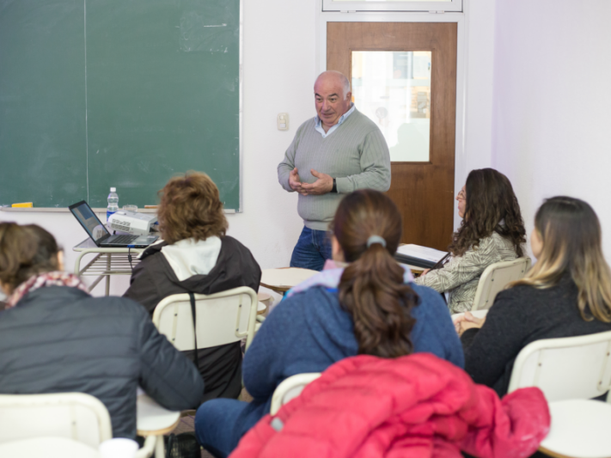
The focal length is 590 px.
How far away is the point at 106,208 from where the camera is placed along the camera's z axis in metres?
4.18

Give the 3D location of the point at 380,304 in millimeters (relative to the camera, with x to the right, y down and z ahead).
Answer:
(151, 153, 1195)

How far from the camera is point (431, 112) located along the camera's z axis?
421 centimetres

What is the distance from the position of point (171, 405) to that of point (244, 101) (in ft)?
9.91

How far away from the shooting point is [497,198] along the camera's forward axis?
2.41 m

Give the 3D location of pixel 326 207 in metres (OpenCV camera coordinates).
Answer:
(0.12, -0.12, 3.26)

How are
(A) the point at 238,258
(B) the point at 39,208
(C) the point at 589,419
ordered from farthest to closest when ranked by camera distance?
1. (B) the point at 39,208
2. (A) the point at 238,258
3. (C) the point at 589,419

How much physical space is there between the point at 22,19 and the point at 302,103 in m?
1.98

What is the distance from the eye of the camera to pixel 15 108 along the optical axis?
4.06 meters

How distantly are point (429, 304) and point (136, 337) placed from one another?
65cm

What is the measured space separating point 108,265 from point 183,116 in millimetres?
1309

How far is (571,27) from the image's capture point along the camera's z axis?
2666 millimetres

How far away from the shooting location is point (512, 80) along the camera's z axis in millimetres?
3631

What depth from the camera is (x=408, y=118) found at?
13.9ft

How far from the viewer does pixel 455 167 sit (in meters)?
4.26

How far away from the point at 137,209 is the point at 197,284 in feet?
6.77

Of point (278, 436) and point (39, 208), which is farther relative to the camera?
point (39, 208)

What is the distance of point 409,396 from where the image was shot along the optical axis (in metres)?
0.98

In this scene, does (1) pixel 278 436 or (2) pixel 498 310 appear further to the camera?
(2) pixel 498 310

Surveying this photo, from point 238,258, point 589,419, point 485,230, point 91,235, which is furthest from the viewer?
point 91,235

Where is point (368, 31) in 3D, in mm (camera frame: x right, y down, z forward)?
(440, -1387, 4140)

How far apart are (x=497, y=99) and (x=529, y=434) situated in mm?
3224

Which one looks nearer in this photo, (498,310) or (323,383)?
(323,383)
